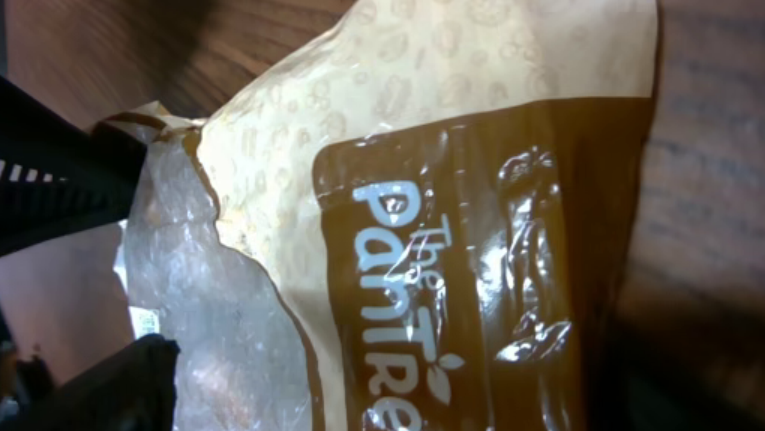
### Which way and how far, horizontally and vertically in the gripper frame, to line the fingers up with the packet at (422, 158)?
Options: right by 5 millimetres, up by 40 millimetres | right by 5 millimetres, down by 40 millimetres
right by 5 millimetres, up by 40 millimetres

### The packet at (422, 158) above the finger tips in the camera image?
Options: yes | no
yes

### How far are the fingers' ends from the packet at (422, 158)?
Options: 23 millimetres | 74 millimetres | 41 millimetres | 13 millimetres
41 millimetres

